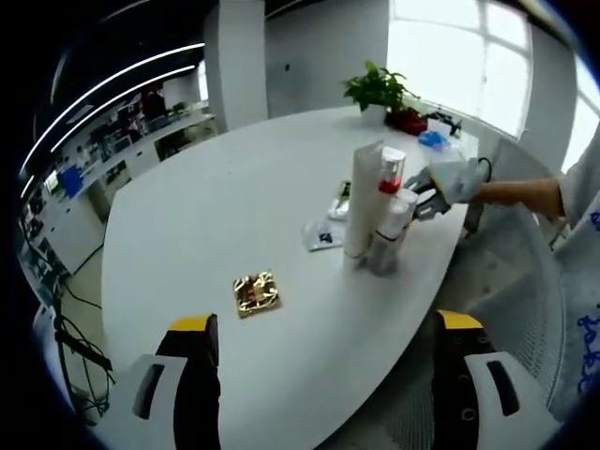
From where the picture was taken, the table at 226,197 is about 44.7 centimetres away.
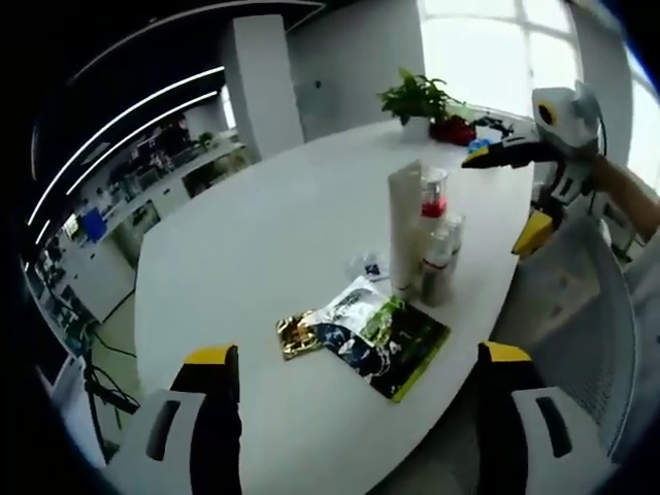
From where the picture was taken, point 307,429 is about 18.2 centimetres away.
